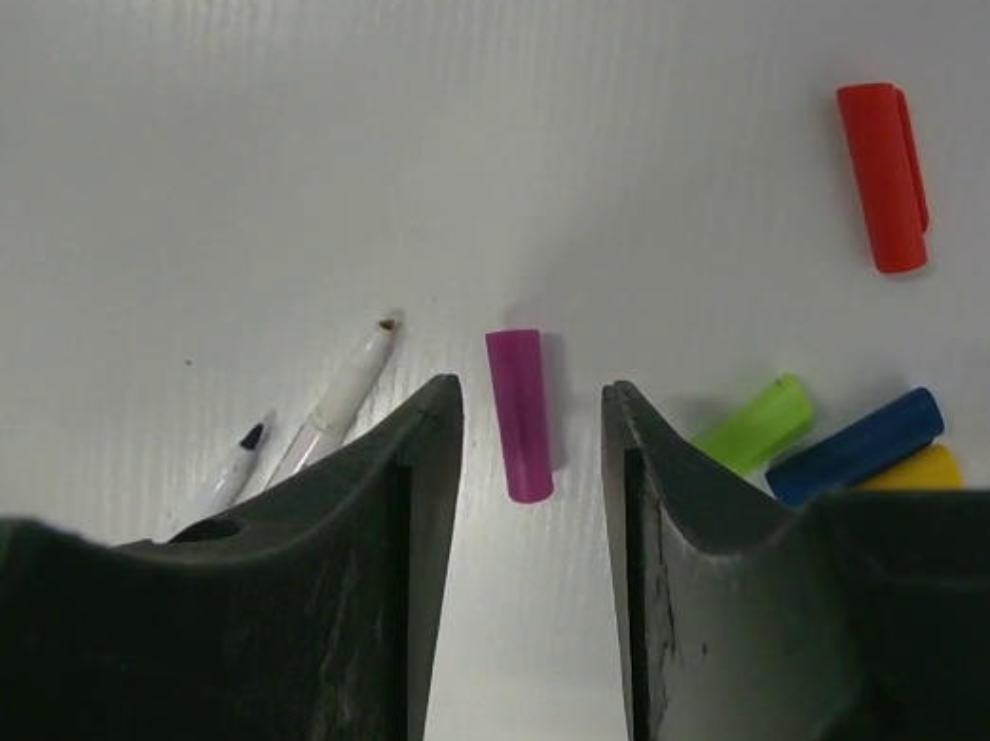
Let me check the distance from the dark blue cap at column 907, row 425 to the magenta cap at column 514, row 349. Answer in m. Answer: Around 0.090 m, point to point.
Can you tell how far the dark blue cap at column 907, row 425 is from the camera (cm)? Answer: Looks like 16.7 cm.
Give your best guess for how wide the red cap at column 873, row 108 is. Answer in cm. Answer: Approximately 1.3 cm.
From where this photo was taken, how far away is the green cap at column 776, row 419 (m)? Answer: Somewhere near 0.170 m.
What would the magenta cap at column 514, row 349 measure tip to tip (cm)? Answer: 4.1 cm, roughly.
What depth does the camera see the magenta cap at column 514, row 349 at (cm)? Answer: 16.8 cm from the camera.
